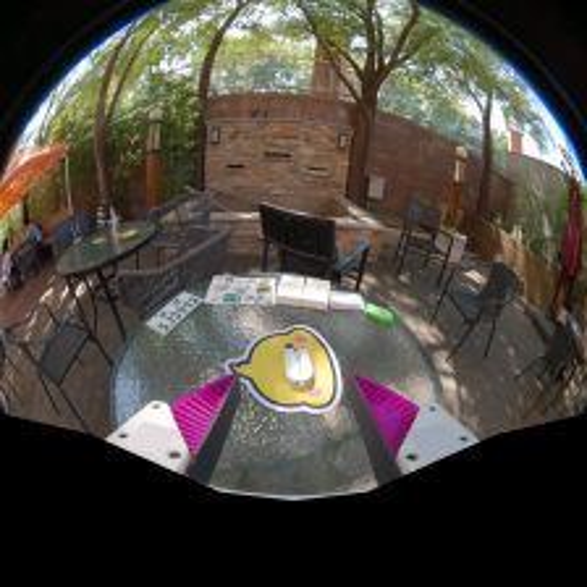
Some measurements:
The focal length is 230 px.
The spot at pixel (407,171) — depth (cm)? 387.6 cm
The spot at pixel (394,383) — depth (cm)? 44.9 cm
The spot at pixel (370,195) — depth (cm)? 407.8 cm
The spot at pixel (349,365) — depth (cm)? 49.2 cm
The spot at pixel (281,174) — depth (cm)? 368.8 cm
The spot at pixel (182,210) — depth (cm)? 235.9 cm
